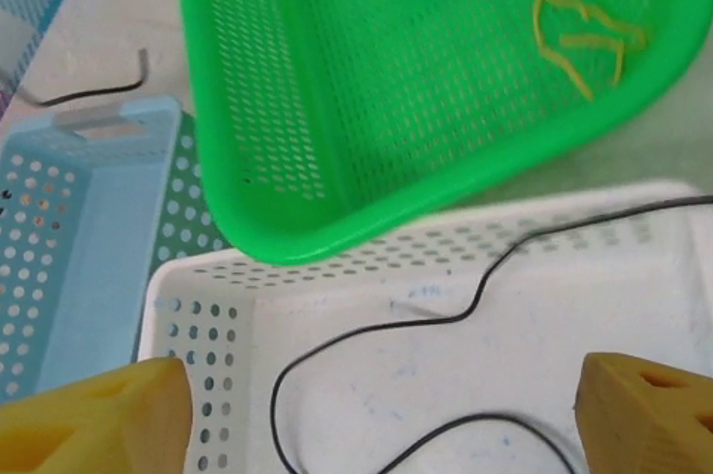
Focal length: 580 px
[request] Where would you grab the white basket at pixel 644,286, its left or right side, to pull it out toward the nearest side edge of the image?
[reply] right
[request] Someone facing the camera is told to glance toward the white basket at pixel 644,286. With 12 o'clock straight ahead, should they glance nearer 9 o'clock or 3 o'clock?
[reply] 9 o'clock
